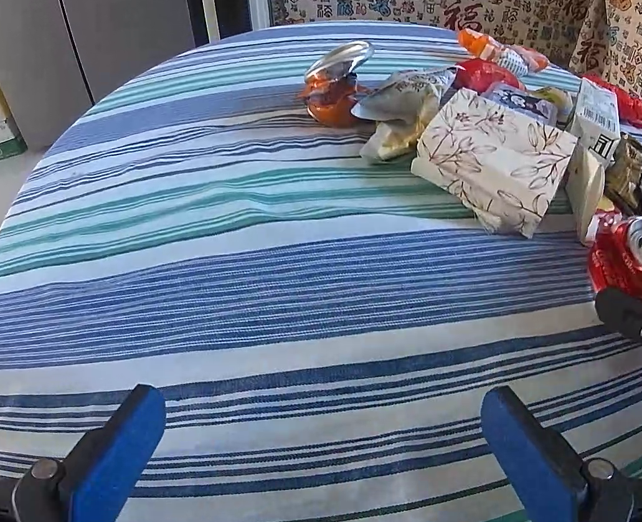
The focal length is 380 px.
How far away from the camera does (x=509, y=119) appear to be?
0.630 ft

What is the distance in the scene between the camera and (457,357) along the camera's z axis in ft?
0.490

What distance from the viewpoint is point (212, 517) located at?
10.8 centimetres

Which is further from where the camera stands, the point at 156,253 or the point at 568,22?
the point at 568,22

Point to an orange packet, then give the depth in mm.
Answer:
[335, 86], 215 mm

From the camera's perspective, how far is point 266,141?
0.249 metres

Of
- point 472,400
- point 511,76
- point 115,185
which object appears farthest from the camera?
point 511,76

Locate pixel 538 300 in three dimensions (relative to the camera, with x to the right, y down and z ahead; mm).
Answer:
(109, 19, 167)

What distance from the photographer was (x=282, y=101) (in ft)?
0.940

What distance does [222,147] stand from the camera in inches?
9.71

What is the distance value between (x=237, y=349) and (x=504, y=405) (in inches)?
4.17

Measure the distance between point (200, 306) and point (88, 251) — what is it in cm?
8.6

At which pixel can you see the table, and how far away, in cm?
[266,279], 17.6 cm

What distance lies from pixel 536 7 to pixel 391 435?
1.199 meters

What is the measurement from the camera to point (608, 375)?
138 millimetres

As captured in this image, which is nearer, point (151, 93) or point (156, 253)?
point (156, 253)

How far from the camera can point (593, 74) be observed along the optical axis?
0.851 meters

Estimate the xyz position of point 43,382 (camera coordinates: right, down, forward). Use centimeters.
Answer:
(-13.2, 5.7, 13.9)

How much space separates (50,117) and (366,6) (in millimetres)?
1121

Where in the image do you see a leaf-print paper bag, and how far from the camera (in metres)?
[497, 154], 0.180 metres
